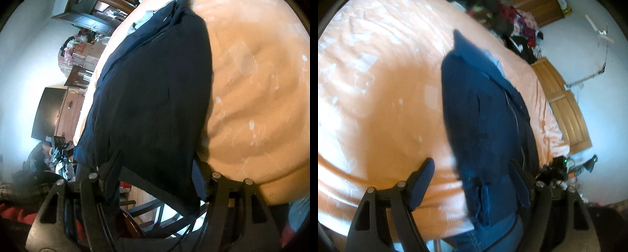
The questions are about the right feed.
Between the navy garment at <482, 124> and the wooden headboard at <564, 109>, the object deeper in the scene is the wooden headboard.
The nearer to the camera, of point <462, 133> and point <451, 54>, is point <462, 133>.
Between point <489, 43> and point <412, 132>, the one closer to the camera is point <412, 132>.
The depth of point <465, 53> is 10.9 inches.
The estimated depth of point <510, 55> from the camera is 41.9 inches.
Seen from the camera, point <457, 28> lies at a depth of 13.7 inches.
